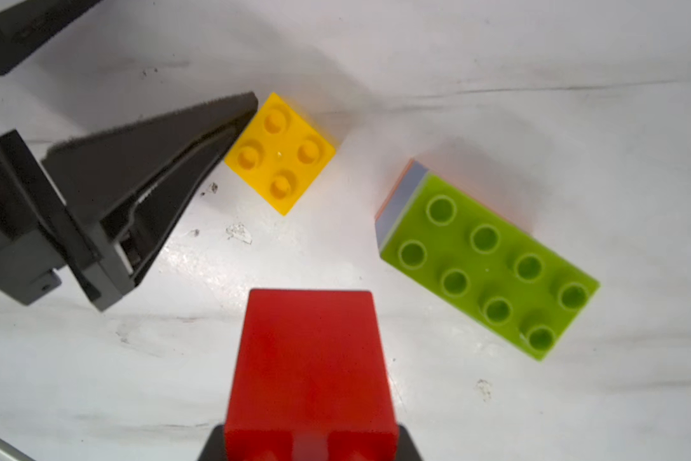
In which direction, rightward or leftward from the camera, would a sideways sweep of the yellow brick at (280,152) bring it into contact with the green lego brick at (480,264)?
rightward
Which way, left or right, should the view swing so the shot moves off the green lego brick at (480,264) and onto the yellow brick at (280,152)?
left
